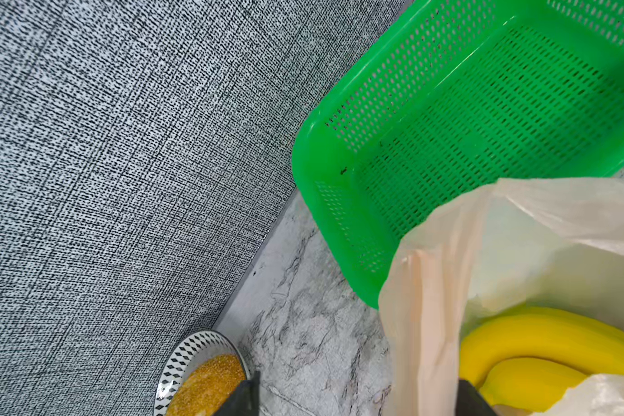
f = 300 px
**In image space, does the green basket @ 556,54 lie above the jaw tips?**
Yes

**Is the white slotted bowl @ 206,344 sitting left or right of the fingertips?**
Left

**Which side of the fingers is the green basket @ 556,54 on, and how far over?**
Right by 23.6cm

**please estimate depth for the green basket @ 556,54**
Approx. 34.2cm

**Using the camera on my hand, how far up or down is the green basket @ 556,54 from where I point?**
Up by 9.3cm

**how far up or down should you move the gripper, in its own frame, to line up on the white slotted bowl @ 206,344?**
Down by 28.0cm

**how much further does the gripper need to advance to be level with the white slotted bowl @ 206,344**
Approx. 27.5cm

